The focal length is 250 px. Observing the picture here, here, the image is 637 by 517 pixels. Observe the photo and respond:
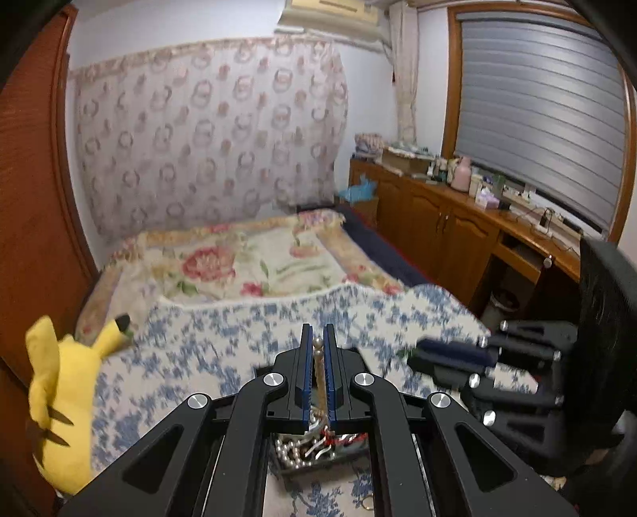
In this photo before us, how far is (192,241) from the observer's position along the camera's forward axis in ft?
3.819

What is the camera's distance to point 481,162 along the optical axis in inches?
55.10

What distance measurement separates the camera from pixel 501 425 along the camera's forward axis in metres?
0.079

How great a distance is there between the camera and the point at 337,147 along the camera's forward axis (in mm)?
2006

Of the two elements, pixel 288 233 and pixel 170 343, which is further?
pixel 288 233

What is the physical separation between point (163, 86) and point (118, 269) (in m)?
1.394

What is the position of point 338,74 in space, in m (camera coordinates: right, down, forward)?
(0.174, -1.694, 1.607)

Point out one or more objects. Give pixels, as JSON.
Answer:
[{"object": "pearl necklace", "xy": [317, 360]}]

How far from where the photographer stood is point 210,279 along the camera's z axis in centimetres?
92.0

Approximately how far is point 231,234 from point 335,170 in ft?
4.414

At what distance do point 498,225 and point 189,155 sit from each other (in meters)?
2.123

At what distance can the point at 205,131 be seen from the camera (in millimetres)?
1506

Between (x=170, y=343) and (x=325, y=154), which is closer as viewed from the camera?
(x=170, y=343)

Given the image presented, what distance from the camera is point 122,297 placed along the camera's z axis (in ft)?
2.356

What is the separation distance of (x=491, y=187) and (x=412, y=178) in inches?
22.93

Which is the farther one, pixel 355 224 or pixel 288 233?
pixel 355 224

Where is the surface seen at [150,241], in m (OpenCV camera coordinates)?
(-0.883, -0.156, 1.069)

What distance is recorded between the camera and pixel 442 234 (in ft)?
4.650
